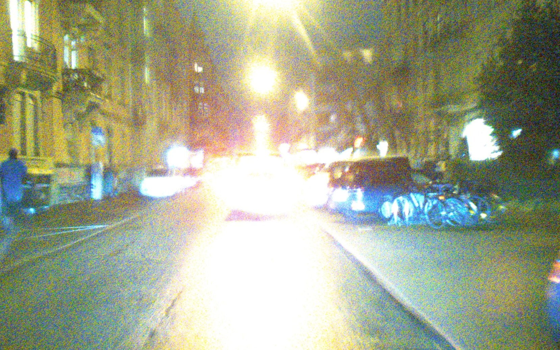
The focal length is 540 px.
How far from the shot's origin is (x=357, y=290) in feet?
22.9

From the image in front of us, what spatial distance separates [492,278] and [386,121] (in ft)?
103

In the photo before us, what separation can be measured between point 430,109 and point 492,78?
20.0m

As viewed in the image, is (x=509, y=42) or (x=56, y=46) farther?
(x=56, y=46)

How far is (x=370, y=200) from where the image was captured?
14590 millimetres

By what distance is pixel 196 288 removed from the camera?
7249mm

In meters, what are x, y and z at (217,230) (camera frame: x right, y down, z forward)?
(-1.53, 1.27, 13.17)

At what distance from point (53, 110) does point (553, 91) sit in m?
17.5

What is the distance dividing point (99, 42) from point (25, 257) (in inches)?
789

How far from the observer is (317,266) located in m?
8.49

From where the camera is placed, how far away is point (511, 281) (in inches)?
278

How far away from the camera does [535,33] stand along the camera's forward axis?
17.4 m

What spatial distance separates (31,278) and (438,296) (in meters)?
5.28

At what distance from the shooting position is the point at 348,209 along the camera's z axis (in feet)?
49.2

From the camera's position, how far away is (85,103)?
71.5 ft

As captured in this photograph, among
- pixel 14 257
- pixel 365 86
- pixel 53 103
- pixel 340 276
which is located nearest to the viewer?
pixel 340 276

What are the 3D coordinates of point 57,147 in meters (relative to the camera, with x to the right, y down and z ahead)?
(-8.61, -1.03, 20.89)

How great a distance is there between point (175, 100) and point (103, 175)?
26595 millimetres

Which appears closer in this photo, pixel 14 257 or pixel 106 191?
pixel 14 257

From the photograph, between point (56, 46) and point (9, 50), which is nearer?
point (9, 50)

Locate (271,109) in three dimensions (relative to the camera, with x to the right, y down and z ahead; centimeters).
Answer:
(-82, -579, 5074)

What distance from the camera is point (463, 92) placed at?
103 feet

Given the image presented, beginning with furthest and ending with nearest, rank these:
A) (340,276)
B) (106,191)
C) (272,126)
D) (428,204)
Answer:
(272,126) > (106,191) > (428,204) > (340,276)
